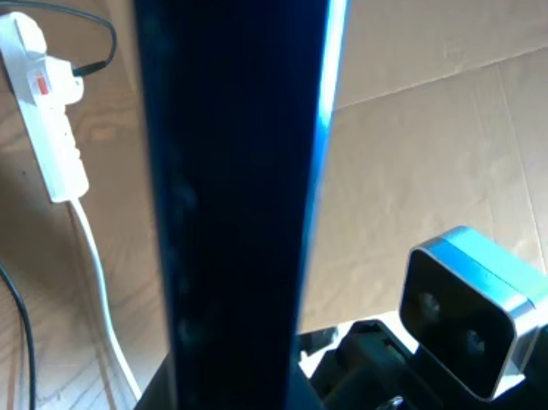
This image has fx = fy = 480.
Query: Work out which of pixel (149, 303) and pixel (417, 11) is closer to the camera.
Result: Closer: pixel (149, 303)
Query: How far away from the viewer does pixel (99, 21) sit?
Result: The depth is 82.9 centimeters.
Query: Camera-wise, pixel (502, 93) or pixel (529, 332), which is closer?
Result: Looks like pixel (529, 332).
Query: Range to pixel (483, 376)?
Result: 16.9 centimeters from the camera.
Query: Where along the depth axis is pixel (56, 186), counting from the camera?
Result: The camera is 50.6 centimeters from pixel (56, 186).
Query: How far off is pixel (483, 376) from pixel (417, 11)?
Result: My estimate is 80.1 centimeters.
